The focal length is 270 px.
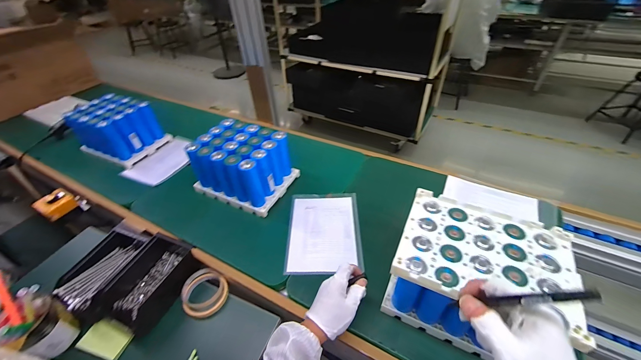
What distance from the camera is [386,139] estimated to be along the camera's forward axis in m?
2.416

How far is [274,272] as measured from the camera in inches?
26.88

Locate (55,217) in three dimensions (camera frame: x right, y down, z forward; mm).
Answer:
(-757, 109, 771)

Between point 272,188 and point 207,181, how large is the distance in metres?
0.174

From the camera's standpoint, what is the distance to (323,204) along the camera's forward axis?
0.704 metres

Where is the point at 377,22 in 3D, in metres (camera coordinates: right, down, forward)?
(0.455, -1.250, 2.135)

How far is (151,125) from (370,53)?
76.33 inches

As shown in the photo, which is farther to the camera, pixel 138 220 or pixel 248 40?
pixel 248 40

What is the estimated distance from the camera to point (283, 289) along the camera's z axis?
1.829 feet

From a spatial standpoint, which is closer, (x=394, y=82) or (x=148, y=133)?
(x=148, y=133)

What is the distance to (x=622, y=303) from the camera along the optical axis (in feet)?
4.338

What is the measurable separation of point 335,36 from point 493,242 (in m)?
2.167

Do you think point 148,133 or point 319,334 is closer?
point 319,334

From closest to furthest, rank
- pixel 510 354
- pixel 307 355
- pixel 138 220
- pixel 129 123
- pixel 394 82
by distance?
pixel 510 354
pixel 307 355
pixel 138 220
pixel 129 123
pixel 394 82

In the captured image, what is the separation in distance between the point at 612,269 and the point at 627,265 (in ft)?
0.249

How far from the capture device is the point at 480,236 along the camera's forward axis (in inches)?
17.15

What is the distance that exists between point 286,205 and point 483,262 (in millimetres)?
463

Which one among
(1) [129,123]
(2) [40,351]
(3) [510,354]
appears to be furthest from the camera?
(1) [129,123]

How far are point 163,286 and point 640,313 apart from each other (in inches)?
79.30

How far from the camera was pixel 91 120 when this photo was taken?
33.20 inches

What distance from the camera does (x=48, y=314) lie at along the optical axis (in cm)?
47.6

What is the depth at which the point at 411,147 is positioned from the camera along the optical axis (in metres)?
2.777

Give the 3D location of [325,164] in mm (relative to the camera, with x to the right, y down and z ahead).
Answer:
(15, -45, 805)
